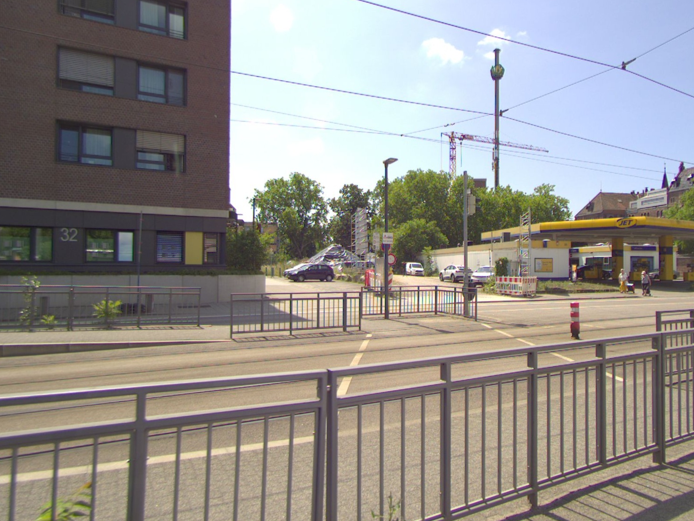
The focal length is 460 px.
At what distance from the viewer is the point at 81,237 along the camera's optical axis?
19.3 metres

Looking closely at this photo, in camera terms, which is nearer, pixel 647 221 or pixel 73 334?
pixel 73 334

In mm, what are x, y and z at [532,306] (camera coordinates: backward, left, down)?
(-16481, -6710, 1590)

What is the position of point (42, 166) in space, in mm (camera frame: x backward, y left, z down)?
(-18501, 12037, -3565)

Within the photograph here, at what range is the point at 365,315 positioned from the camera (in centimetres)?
1363

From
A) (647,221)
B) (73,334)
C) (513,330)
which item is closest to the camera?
(73,334)

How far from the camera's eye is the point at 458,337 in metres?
9.86

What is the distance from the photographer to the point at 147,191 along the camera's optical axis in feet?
66.1

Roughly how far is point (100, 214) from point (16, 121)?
441 centimetres

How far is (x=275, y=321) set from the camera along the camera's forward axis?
12.1 meters

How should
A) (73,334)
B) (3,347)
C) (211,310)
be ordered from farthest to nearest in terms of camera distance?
(211,310) > (73,334) > (3,347)

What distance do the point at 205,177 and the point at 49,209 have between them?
20.3ft

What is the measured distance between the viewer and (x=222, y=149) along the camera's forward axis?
21488 mm

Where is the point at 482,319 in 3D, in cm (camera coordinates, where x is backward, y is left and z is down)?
(-1273, -378, 159)

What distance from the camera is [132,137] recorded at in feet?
66.0

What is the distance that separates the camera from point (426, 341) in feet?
30.6

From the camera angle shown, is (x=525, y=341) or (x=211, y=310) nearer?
(x=525, y=341)

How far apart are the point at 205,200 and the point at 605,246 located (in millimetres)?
62003

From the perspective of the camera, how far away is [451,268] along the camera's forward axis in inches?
1641

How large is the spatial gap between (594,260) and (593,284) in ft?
83.4

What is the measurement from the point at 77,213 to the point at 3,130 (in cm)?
382

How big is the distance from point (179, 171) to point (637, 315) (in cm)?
1852

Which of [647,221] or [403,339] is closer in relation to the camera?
[403,339]
